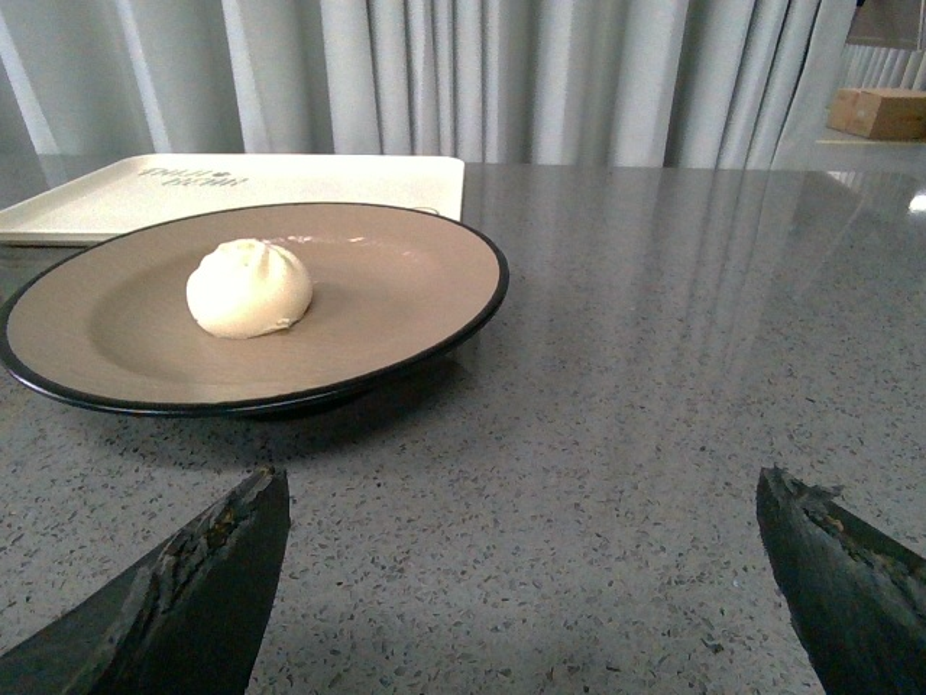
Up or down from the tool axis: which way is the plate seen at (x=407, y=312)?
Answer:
down
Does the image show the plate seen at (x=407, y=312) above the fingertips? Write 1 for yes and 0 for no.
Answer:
1
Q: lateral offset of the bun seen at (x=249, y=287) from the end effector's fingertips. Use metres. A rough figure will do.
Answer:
left by 0.11 m
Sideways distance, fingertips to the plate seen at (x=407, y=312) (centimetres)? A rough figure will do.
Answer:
left by 4 cm
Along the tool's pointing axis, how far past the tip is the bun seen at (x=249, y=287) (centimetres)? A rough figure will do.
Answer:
17 cm
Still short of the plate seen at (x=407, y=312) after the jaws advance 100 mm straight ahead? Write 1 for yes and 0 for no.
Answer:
1
